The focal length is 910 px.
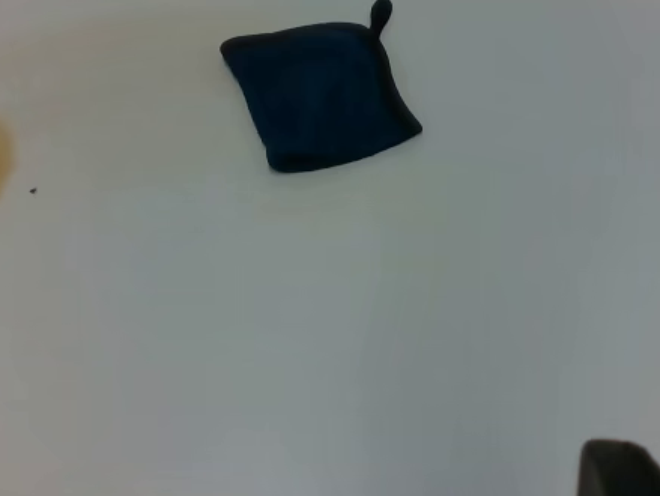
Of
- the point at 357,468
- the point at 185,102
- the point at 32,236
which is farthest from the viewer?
the point at 185,102

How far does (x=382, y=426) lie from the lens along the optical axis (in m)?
0.495

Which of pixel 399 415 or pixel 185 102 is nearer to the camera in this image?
pixel 399 415

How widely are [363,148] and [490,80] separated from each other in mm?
108

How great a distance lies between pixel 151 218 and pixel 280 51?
0.155 metres

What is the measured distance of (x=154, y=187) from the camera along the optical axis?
58.3 cm

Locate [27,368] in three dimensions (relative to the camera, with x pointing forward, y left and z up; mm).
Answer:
(518, 169, -68)

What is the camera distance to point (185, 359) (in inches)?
20.42

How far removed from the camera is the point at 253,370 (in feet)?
1.688

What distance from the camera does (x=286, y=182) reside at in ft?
1.915

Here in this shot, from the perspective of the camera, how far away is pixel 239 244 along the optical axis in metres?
0.559

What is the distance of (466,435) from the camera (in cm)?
49.1

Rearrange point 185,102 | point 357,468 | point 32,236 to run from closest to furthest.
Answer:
point 357,468 < point 32,236 < point 185,102

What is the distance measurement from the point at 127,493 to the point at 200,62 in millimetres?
305

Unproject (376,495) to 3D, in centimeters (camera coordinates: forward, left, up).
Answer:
(47.5, -2.4, -12.9)

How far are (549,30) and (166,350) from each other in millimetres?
353

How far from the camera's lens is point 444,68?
2.081 feet

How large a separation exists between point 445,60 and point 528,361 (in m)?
0.234

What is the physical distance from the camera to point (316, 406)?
502 mm

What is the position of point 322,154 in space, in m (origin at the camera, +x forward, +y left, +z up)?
(0.589, 0.005, 0.061)

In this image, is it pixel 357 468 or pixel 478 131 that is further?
pixel 478 131

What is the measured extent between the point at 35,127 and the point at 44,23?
9.6 centimetres
